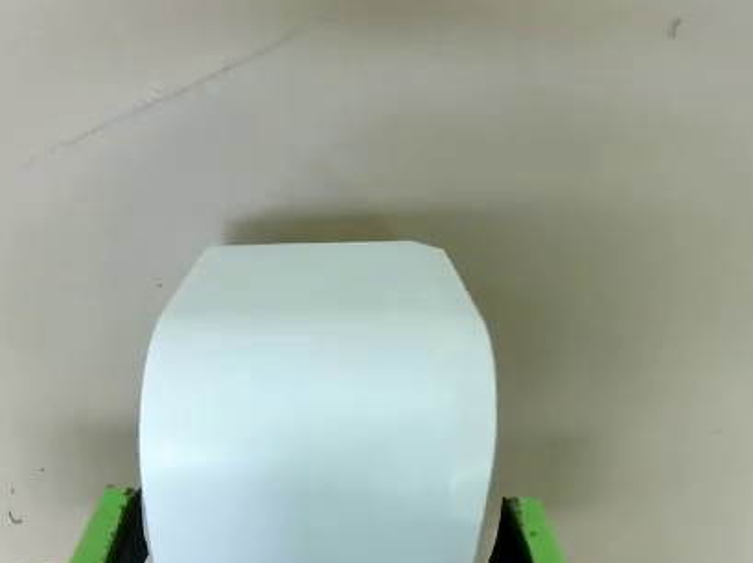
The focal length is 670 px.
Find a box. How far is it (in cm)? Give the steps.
Pixel: (317, 402)
Edge pixels: (140, 482), (490, 482)
Span in the image = 490 - 140 = 350 px
Real span ≈ 4.7 cm
Distance from the camera = focal length * real span / span in the image = 670 * 4.7 / 350 = 9.0 cm
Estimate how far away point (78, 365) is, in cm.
15.8
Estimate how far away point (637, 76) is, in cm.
13.0
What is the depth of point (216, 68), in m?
0.133
